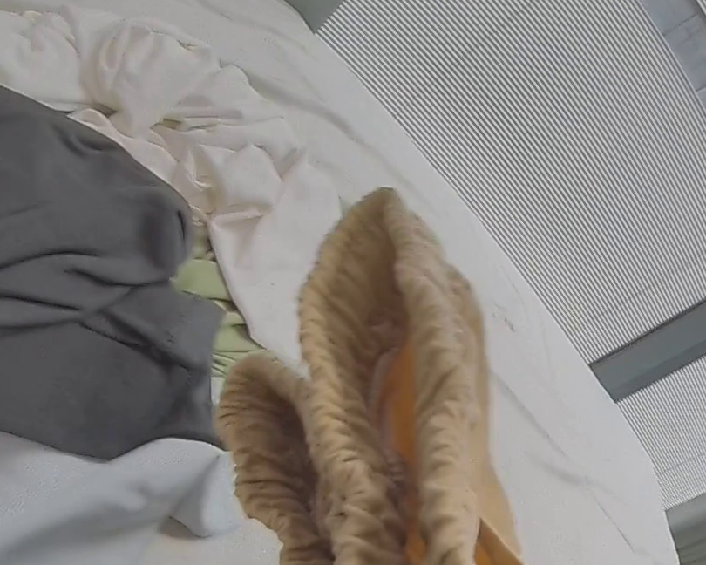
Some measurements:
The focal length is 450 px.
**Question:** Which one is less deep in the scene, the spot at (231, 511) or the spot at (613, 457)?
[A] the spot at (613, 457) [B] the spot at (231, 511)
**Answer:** B

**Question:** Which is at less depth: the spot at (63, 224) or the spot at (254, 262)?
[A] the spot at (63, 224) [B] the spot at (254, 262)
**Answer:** A

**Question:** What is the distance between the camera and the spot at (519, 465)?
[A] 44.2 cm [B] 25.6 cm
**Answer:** A

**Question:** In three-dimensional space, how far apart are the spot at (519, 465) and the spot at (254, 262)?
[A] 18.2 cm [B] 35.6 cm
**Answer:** B

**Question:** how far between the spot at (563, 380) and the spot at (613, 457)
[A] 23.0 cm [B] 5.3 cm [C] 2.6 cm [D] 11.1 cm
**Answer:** A

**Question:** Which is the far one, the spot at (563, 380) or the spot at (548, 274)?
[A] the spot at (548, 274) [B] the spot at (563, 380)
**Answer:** A

